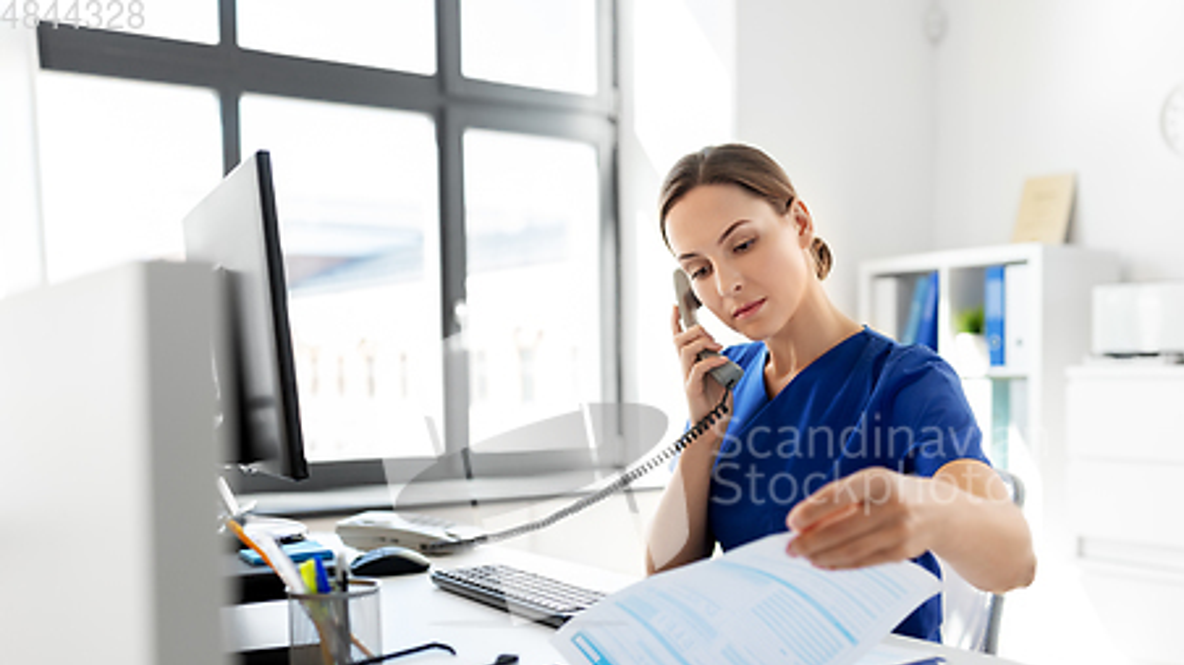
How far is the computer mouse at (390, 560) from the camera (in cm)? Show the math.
Edges: (349, 566), (428, 559)
Physical span across the line of sight ≈ 12.2 cm
Apparent span = √((428 - 349)² + (566 - 559)²) = 79 px
Focal length ≈ 1060 px
Depth = focal length × physical span / apparent span = 1060 × 12.2 / 79 = 163.7 cm
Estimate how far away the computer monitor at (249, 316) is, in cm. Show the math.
Edges: (255, 153), (294, 480)
Physical span across the line of sight ≈ 37.5 cm
Apparent span = √((294 - 255)² + (480 - 153)²) = 329 px
Depth = focal length × physical span / apparent span = 1060 × 37.5 / 329 = 120.8 cm
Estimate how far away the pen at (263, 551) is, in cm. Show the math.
Edges: (232, 518), (301, 594)
Physical span across the line of sight ≈ 9.3 cm
Apparent span = √((301 - 232)² + (594 - 518)²) = 103 px
Depth = focal length × physical span / apparent span = 1060 × 9.3 / 103 = 95.7 cm
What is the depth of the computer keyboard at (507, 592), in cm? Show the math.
Edges: (438, 570), (580, 611)
Physical span across the line of sight ≈ 19.1 cm
Apparent span = √((580 - 438)² + (611 - 570)²) = 148 px
Depth = focal length × physical span / apparent span = 1060 × 19.1 / 148 = 136.8 cm
